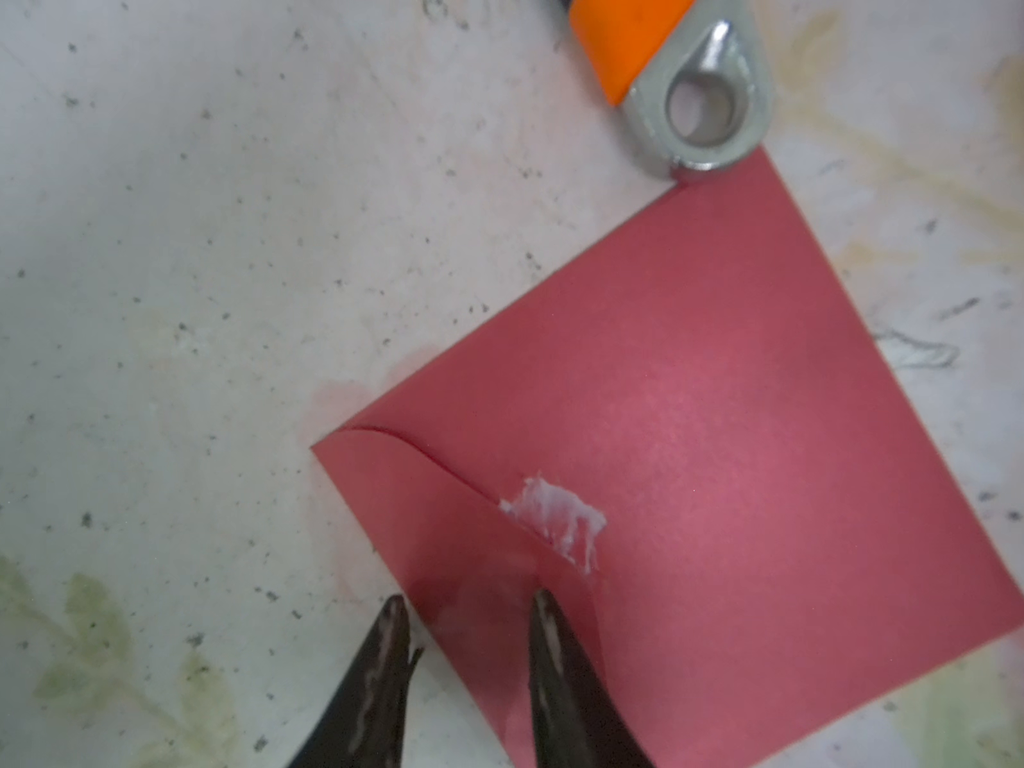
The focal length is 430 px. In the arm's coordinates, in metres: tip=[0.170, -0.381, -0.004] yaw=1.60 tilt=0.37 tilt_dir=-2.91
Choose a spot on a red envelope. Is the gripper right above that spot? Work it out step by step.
Red envelope: at (680, 389)
Spot straight below the gripper: (469, 617)
Error right in the picture ≈ 0.043 m
Error up in the picture ≈ 0.048 m
Picture right, in the arm's axes = (cos(yaw), sin(yaw)) = (cos(1.60), sin(1.60)) = (-0.029, 1.000)
Picture up, in the arm's axes = (-sin(yaw), cos(yaw)) = (-1.000, -0.029)
Move = error right · picture right + error up · picture up = 0.043 · (-0.029, 1.000) + 0.048 · (-1.000, -0.029) = (-0.049, 0.042) m
Goal = tip + move = (0.170, -0.381) + (-0.049, 0.042) = (0.121, -0.339) m
Distance to move = √((-0.049)² + 0.042²) = 0.065 m
Lined up (within 0.02 m)? 0.065 ≥ 0.02, so no
